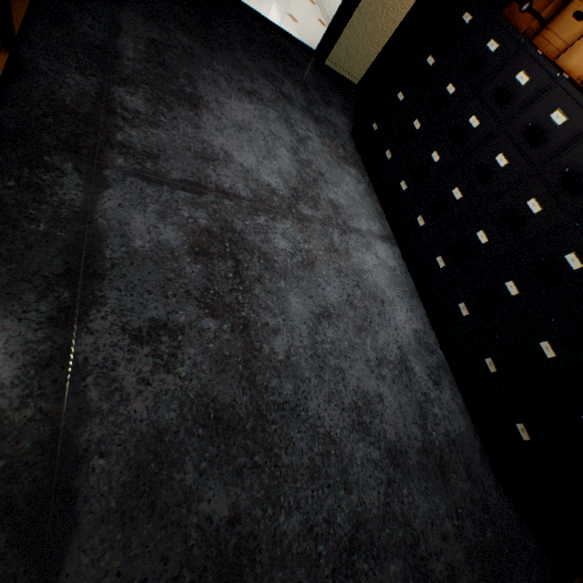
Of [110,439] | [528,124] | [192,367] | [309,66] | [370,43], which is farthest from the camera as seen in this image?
[370,43]

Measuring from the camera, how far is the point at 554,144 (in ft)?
5.57

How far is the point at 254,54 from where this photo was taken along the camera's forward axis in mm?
2816

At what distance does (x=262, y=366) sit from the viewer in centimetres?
132

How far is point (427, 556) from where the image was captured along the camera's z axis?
1.31m

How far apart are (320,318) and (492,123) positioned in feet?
5.92

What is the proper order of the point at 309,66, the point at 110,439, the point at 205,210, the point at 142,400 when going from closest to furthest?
the point at 110,439
the point at 142,400
the point at 205,210
the point at 309,66

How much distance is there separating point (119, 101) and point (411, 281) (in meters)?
2.29

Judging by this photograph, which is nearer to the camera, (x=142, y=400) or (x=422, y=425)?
(x=142, y=400)

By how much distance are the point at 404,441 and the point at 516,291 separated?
114cm

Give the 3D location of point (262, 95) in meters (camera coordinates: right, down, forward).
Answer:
(-0.25, -1.70, 2.52)

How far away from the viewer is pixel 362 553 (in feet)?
3.82

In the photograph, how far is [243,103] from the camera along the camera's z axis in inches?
90.0

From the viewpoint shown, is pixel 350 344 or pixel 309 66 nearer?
pixel 350 344

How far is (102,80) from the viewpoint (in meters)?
1.61

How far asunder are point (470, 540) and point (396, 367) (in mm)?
894

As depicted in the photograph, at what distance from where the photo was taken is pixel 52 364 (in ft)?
3.05

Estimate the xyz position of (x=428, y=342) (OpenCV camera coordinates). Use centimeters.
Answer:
(99, 37, 210)

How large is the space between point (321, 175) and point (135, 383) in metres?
2.04

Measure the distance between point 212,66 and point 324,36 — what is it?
7.46ft

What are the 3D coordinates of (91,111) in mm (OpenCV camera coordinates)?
(-1010, -909, 1473)

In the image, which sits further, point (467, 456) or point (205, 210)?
point (467, 456)

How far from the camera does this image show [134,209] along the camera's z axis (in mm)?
1341
